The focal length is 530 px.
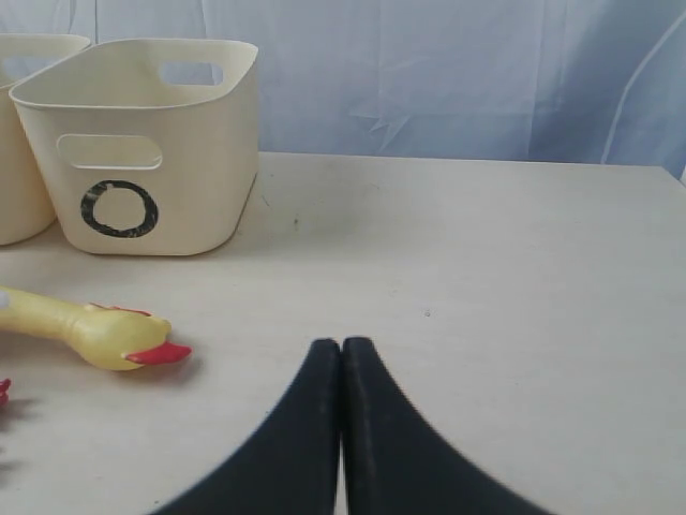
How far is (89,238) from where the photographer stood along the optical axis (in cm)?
47.7

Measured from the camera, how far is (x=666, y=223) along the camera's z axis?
0.55 meters

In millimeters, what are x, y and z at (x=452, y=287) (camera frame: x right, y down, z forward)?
(96, 45, 456)

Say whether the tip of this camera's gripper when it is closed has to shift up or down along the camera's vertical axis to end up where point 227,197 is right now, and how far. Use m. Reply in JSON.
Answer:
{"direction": "up", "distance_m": 0.065}

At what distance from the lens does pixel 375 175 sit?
64.0 cm

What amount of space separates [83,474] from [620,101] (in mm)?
799

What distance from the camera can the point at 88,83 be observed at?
536 millimetres

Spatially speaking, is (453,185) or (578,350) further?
(453,185)

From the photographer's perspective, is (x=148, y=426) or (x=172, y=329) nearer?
(x=148, y=426)

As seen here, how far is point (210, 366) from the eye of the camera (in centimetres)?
37.4

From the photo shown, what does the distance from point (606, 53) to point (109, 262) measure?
2.259 feet

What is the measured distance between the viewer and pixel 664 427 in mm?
336

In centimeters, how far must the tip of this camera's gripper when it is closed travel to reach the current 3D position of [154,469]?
23.8

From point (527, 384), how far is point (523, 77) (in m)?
0.53

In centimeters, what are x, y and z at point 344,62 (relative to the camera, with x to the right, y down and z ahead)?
(0.5, -24.3, 74.8)

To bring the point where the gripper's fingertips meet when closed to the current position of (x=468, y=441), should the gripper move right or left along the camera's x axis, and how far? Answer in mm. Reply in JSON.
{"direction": "right", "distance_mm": 79}

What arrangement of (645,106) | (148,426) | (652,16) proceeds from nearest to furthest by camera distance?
(148,426) → (652,16) → (645,106)

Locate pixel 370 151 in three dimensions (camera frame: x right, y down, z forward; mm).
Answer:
(45, -128, 813)

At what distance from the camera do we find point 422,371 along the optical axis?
372mm

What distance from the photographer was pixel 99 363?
0.35 meters

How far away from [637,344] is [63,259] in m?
0.49

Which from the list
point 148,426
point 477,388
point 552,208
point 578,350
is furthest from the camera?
point 552,208

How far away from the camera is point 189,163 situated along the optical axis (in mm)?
432

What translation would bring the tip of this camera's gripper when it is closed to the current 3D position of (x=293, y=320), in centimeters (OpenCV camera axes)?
(-3.7, 3.5, 29.5)

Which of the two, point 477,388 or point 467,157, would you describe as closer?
point 477,388

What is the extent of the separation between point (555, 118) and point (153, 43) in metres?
0.56

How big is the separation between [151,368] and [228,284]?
0.10m
